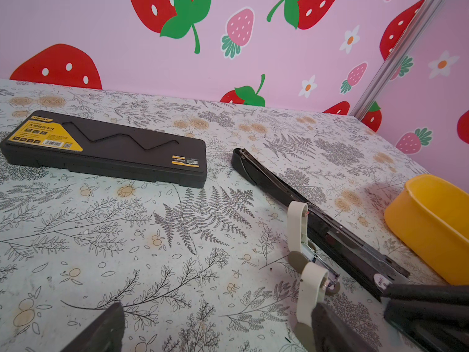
If I flick the black case @ (124,151) sideways toward whichever left-or-right border of the image is closest, does it go left or right?
left
If you stood where the camera is, facing the same way, which way, left or right, would you turn your head to look straight at the glossy yellow plastic tray @ (464,239)?
right
Poking the black case @ (124,151) so it moves away from the image's vertical centre line: left or right side?
right
If this photo were printed on thin paper and viewed from the front, which side would the glossy yellow plastic tray @ (464,239) be on, left or right?
right
